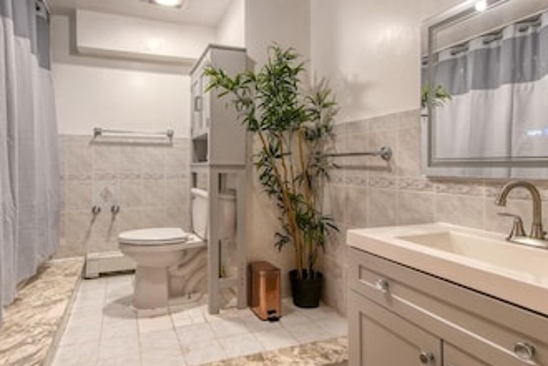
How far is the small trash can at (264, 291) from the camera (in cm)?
207.8
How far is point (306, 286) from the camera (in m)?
2.256
